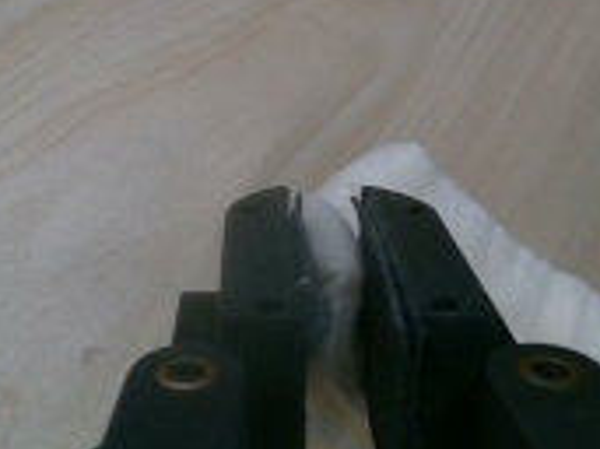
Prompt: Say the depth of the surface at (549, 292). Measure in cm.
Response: The depth is 16.0 cm.

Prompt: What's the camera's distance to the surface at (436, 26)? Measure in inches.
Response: 7.9 in, roughly.

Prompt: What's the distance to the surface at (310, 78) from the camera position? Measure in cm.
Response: It's about 17.6 cm away.

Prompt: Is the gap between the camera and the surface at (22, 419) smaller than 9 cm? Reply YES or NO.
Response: NO

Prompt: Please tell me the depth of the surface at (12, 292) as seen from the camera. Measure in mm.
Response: Around 129 mm.

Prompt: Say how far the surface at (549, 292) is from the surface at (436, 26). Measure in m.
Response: I get 0.079 m.

